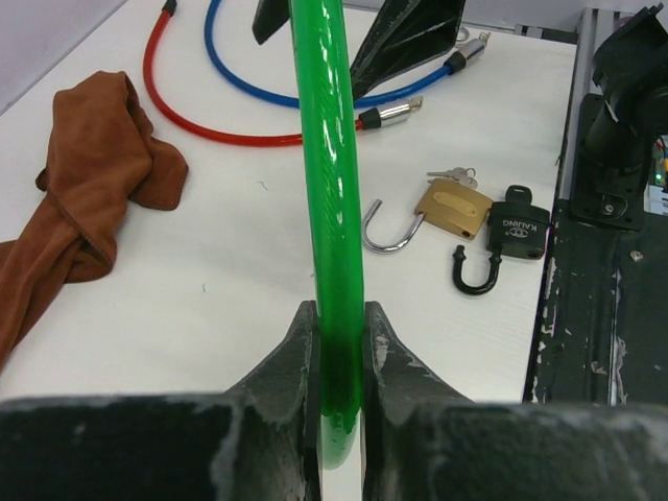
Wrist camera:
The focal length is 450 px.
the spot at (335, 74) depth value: 10 cm
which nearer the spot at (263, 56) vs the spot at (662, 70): The spot at (662, 70)
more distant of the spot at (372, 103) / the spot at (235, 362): The spot at (372, 103)
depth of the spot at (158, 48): 67 cm
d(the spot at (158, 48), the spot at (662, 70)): 63 cm
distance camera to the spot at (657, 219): 44 cm
